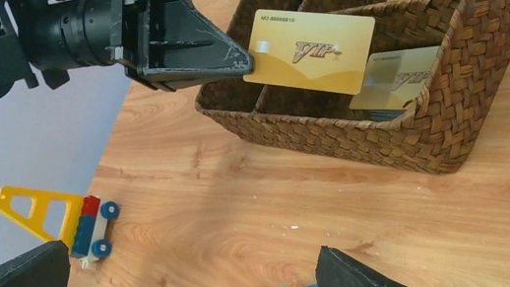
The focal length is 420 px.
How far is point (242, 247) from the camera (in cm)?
43.7
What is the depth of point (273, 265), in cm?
39.7
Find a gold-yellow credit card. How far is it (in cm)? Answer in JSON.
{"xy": [398, 70], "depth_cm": 33.7}
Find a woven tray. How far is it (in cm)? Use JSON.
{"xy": [471, 21], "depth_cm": 26.1}
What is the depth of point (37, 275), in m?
0.123
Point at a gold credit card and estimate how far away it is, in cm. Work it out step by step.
Location: (308, 46)
Opposite edges: (251, 42), (366, 56)
Apparent span = sqrt((366 - 251)^2 + (56 - 42)^2) = 116 px
True span: about 8.3 cm
Depth = focal length * true span / apparent span = 420 * 8.3 / 116 = 30.1 cm
